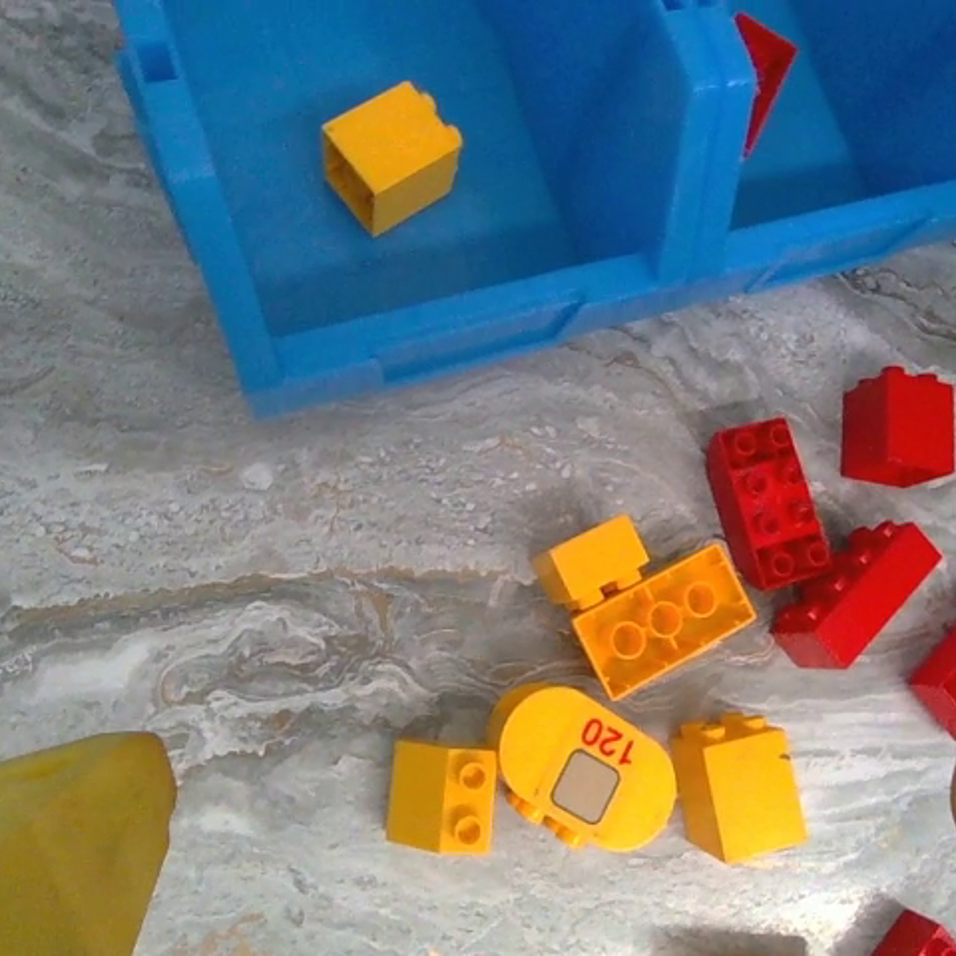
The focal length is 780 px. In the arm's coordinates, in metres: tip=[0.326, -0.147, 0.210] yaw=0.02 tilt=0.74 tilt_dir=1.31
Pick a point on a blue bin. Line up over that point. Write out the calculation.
Blue bin: pixel (441, 339)
Going straight down, the gripper lands at: (426, 714)
Offset right in the image ≈ -0.004 m
Offset up in the image ≈ 0.119 m
Image right, in the arm's axes = (cos(yaw), sin(yaw)) = (cos(0.02), sin(0.02)) = (1.000, 0.020)
Image up, in the arm's axes = (-sin(yaw), cos(yaw)) = (-0.020, 1.000)
Move = offset right * image right + offset up * image up = -0.004 * (1.000, 0.020) + 0.119 * (-0.020, 1.000) = (-0.006, 0.119) m
New position = tip + move = (0.326, -0.147) + (-0.006, 0.119) = (0.320, -0.028) m
Length of the move = sqrt((-0.006)^2 + 0.119^2) = 0.119 m
Lined up before the move (within 0.02 m)? 0.119 >= 0.02, so no
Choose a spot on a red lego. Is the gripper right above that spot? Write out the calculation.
Red lego: pixel (767, 500)
Going straight down, the gripper lands at: (426, 714)
Offset right in the image ≈ 0.127 m
Offset up in the image ≈ 0.079 m
Image right, in the arm's axes = (cos(yaw), sin(yaw)) = (cos(0.02), sin(0.02)) = (1.000, 0.020)
Image up, in the arm's axes = (-sin(yaw), cos(yaw)) = (-0.020, 1.000)
Move = offset right * image right + offset up * image up = 0.127 * (1.000, 0.020) + 0.079 * (-0.020, 1.000) = (0.125, 0.082) m
New position = tip + move = (0.326, -0.147) + (0.125, 0.082) = (0.451, -0.065) m
Length of the move = sqrt(0.125^2 + 0.082^2) = 0.149 m
Lined up (within 0.02 m)? 0.149 >= 0.02, so no
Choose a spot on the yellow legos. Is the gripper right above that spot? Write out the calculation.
Yellow legos: pixel (648, 620)
Going straight down, the gripper lands at: (426, 714)
Offset right in the image ≈ 0.076 m
Offset up in the image ≈ 0.032 m
Image right, in the arm's axes = (cos(yaw), sin(yaw)) = (cos(0.02), sin(0.02)) = (1.000, 0.020)
Image up, in the arm's axes = (-sin(yaw), cos(yaw)) = (-0.020, 1.000)
Move = offset right * image right + offset up * image up = 0.076 * (1.000, 0.020) + 0.032 * (-0.020, 1.000) = (0.075, 0.034) m
New position = tip + move = (0.326, -0.147) + (0.075, 0.034) = (0.401, -0.113) m
Length of the move = sqrt(0.075^2 + 0.034^2) = 0.082 m
Lined up (within 0.02 m)? 0.082 >= 0.02, so no
